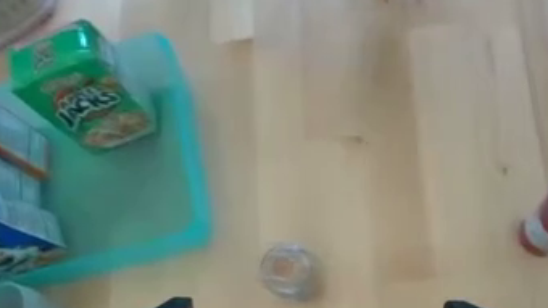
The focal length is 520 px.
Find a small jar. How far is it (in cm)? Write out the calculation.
Location: (289, 271)
Opposite edges: (290, 244), (290, 299)
Apparent size = 299 - 244 = 55 px
Actual size ≈ 4.1 cm
Depth = focal length × actual size / apparent size = 520 × 4.1 / 55 = 38.8 cm
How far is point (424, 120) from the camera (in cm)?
44.7
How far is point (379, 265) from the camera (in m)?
0.43
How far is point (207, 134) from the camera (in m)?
0.49
